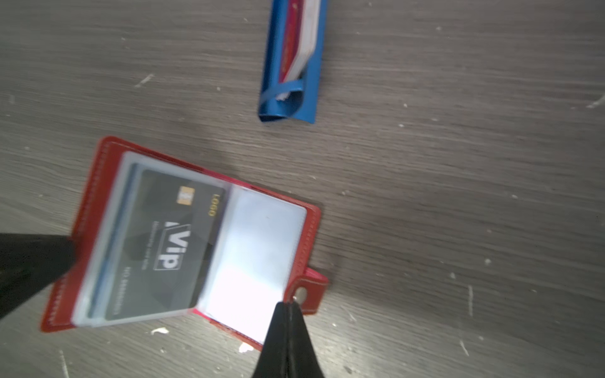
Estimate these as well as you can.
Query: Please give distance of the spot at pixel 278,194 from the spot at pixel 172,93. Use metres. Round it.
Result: 0.14 metres or so.
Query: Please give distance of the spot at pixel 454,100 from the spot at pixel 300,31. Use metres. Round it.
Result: 0.11 metres or so.
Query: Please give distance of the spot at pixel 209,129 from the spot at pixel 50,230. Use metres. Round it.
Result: 0.19 metres or so.
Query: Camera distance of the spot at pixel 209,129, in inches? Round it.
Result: I'd estimate 7 inches.
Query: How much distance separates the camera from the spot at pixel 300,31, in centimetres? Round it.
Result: Depth: 11 centimetres.
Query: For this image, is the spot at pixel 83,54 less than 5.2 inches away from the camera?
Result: no
